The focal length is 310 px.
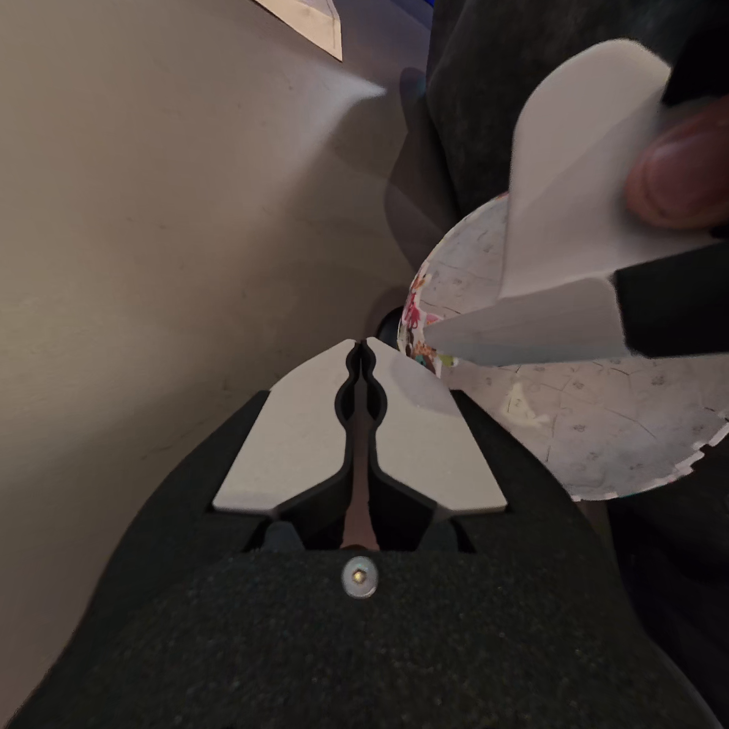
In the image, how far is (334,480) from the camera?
6.8 centimetres

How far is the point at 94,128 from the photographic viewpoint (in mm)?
112

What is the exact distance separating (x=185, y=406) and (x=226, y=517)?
63 mm

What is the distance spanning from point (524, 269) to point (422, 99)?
0.967ft

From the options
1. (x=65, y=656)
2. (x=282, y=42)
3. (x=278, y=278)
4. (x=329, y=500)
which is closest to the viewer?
(x=65, y=656)

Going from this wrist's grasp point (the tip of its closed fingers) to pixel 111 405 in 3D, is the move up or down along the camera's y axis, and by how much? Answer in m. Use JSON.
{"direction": "down", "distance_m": 0.023}

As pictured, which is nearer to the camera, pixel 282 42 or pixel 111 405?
pixel 111 405

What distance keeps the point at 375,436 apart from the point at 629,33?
19.7cm

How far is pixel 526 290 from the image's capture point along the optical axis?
0.066 metres

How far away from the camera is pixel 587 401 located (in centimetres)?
13.5

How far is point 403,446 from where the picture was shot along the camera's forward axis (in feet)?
0.252

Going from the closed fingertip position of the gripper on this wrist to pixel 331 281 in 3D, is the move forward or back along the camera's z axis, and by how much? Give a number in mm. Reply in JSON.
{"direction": "forward", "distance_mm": 21}

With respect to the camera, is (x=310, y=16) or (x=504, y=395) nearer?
(x=504, y=395)

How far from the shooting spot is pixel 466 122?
0.664ft

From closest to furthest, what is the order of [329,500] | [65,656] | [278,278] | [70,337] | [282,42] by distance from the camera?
[65,656]
[329,500]
[70,337]
[278,278]
[282,42]

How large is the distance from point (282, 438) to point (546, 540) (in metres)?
0.061

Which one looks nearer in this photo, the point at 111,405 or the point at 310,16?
the point at 111,405

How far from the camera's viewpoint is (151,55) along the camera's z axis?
0.131 metres

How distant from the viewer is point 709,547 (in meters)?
0.270

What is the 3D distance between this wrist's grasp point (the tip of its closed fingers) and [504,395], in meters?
0.073

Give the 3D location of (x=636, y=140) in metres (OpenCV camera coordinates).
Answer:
(0.048, -0.039, 0.054)

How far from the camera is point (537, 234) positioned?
2.58 inches

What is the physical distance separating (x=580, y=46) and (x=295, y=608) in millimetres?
236

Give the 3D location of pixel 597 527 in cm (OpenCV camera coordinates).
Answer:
(22.5, 15.7, 29.6)

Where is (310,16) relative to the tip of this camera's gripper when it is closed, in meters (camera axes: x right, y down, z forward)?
(-0.034, -0.219, 0.058)

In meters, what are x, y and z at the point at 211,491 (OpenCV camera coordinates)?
(-0.033, 0.027, 0.066)

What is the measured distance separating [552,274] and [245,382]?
0.363 ft
